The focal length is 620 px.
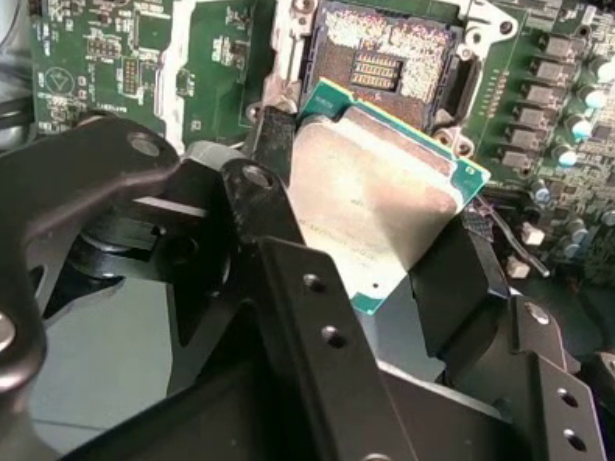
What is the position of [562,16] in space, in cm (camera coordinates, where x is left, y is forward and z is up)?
(-10.3, 24.2, 8.6)

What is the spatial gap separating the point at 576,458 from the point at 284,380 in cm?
4.1

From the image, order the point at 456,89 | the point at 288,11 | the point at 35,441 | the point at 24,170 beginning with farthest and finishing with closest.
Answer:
1. the point at 456,89
2. the point at 288,11
3. the point at 24,170
4. the point at 35,441

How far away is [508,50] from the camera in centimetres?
25.1

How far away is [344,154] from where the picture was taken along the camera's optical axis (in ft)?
0.45

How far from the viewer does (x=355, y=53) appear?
25.1 centimetres

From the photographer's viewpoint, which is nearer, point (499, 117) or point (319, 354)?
point (319, 354)

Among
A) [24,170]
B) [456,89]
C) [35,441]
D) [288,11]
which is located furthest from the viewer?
[456,89]

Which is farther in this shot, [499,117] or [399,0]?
[499,117]

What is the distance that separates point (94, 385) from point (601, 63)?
0.767 feet

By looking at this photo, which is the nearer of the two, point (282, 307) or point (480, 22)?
point (282, 307)

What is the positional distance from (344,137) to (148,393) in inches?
5.25

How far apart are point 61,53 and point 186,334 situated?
0.19 meters

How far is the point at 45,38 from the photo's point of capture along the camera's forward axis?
0.833 ft

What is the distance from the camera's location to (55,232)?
0.09 meters

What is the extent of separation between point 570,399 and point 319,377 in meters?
0.05

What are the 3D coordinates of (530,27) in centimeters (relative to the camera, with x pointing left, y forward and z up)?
(-9.1, 24.6, 8.3)

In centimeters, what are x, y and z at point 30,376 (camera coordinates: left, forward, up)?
(2.9, 6.5, -1.5)

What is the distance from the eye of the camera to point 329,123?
133 mm

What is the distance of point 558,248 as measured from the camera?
0.30 meters

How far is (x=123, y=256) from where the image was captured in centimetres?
11.1

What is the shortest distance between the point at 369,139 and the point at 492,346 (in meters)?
0.05

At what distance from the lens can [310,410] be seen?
0.227 ft
